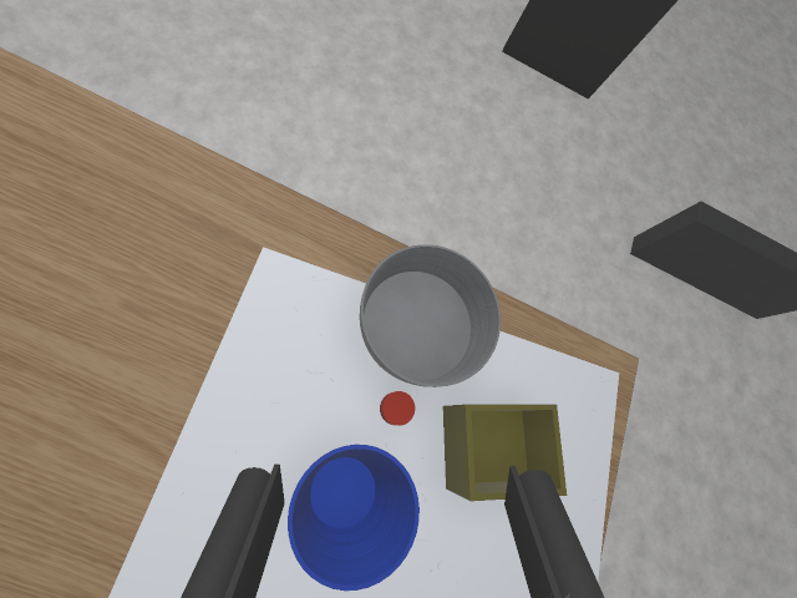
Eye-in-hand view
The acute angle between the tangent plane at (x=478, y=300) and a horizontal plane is 81 deg.
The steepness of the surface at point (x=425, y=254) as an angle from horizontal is 84 deg.
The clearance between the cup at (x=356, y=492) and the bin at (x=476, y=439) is 56 mm.
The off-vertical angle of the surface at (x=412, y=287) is 90 deg.
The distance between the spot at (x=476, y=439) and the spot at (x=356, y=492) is 124 mm.
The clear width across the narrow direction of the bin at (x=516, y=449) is 66 mm.
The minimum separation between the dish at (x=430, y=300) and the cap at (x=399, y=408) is 9 mm.
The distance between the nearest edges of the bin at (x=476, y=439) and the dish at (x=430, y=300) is 18 mm.
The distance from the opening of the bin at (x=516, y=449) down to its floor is 54 mm.
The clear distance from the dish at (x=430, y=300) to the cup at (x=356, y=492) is 64 mm.
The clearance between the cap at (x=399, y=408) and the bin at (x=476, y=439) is 32 mm.
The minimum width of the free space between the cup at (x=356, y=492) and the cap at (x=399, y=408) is 36 mm.
